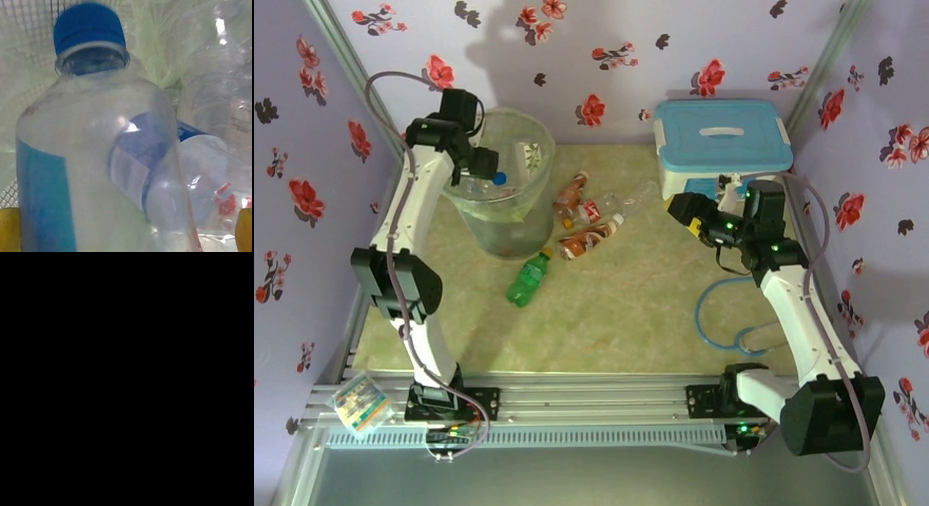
> How far into the scene is the point at (67, 135), counting from the camera?
Roughly 82mm.
> Would you say the point at (143, 166) lies more than 64mm from where the camera is? True or false?
True.
> How much distance separates the camera from the point at (73, 69)?
Roughly 98mm.
> The point at (105, 158) and the point at (106, 27): which of them is farther from the lens?
The point at (106, 27).
> What is the distance between the camera and the point at (71, 185)?
Roughly 79mm.
> Tell me the distance from the viewpoint to the point at (116, 100).
Roughly 86mm.
